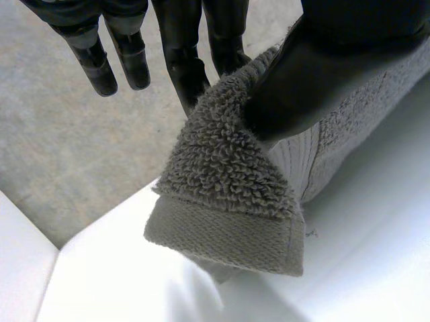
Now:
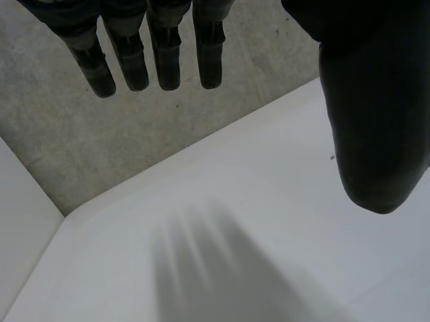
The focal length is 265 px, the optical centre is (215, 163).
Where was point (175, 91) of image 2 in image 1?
[155, 117]
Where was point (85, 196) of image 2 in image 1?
[78, 226]
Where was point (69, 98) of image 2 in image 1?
[55, 134]
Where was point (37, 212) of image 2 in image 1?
[35, 248]
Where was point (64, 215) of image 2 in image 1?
[59, 248]
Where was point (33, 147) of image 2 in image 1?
[22, 185]
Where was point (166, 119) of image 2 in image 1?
[150, 144]
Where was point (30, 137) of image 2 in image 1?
[18, 176]
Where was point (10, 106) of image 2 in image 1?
out of view
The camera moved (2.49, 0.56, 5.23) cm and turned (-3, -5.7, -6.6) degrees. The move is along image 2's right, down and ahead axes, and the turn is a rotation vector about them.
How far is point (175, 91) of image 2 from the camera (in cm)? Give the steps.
Match in image 1: (155, 117)
Lens distortion: small
Corrected for the turn = (155, 117) rotated by (3, 5.7, 6.6) degrees = (188, 98)
Disparity in x = 188 - 175 = 13 px
Pixels from centre = 188 - 215 = -27 px
Depth = (focal length × move right - pixels from centre × move ahead) / disparity = (265 × 2.49 - (-27) × 5.23) / 13 = (659.85 - (-141.21)) / 13 = 801.06 / 13 = 61.6 cm
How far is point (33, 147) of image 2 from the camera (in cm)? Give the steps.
Match in image 1: (22, 185)
Lens distortion: small
Corrected for the turn = (22, 185) rotated by (3, 5.7, 6.6) degrees = (59, 151)
Disparity in x = 59 - 33 = 26 px
Pixels from centre = 59 - 215 = -156 px
Depth = (focal length × move right - pixels from centre × move ahead) / disparity = (265 × 2.49 - (-156) × 5.23) / 26 = (659.85 - (-815.88)) / 26 = 1475.73 / 26 = 56.8 cm
